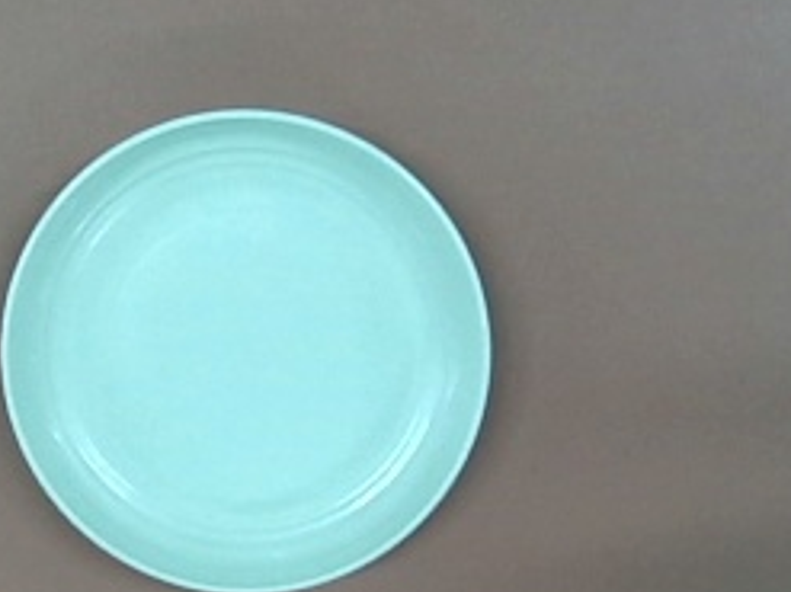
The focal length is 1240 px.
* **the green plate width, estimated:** 20 centimeters.
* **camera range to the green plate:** 52 centimeters.
